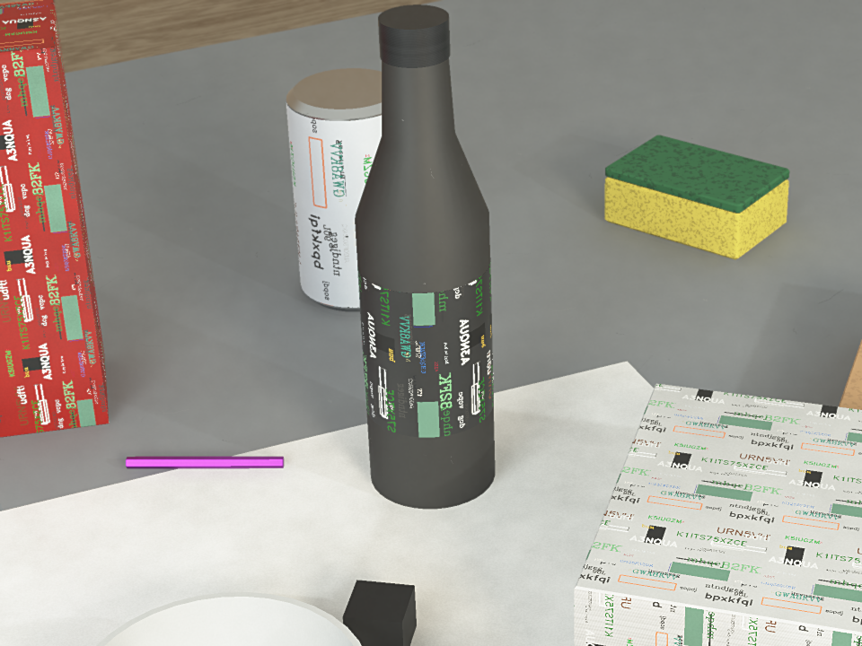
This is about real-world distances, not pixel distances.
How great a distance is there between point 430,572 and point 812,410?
183mm

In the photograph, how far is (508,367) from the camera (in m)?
0.979

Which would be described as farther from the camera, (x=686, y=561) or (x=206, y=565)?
(x=206, y=565)

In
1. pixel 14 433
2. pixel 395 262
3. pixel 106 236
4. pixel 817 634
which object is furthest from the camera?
pixel 106 236

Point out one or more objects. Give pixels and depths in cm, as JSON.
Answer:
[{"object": "bottle", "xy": [425, 282], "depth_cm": 81.0}, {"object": "sponge", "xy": [697, 196], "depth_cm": 107.1}]

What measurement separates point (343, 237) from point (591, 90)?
0.354 m

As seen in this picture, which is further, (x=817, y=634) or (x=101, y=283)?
(x=101, y=283)

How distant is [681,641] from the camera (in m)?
0.714

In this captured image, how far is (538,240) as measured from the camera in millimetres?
1106

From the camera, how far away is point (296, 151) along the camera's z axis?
1002 mm

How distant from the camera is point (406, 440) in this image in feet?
2.799

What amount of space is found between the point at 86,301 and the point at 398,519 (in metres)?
0.189

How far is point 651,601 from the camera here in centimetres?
70.9

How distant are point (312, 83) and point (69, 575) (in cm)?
31.6

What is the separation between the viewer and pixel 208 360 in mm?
997

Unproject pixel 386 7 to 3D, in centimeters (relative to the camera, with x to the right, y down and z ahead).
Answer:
(-8.6, -61.0, 359.9)

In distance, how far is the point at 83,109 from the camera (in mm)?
1308

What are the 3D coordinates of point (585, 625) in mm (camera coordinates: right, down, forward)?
(60, 118, 724)
